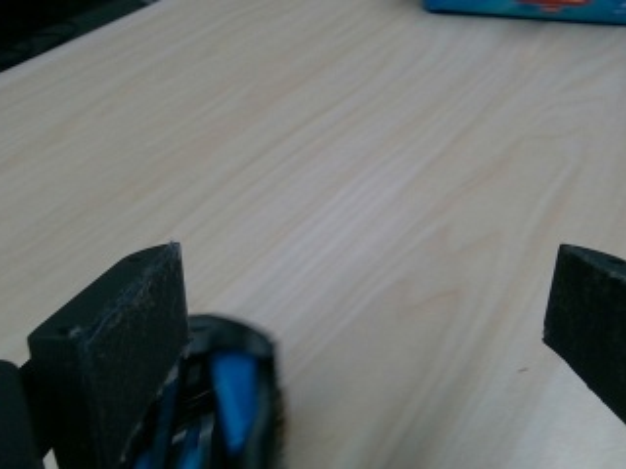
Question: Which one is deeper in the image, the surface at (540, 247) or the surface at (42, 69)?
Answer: The surface at (42, 69).

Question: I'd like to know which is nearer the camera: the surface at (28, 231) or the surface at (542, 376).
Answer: The surface at (542, 376).

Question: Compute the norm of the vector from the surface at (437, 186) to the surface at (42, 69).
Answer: 316 millimetres.

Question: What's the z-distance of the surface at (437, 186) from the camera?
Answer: 227 millimetres.

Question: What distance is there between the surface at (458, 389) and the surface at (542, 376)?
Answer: 34 millimetres.

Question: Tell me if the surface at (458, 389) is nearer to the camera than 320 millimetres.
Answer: Yes.

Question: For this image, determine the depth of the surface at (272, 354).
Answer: 143 millimetres.

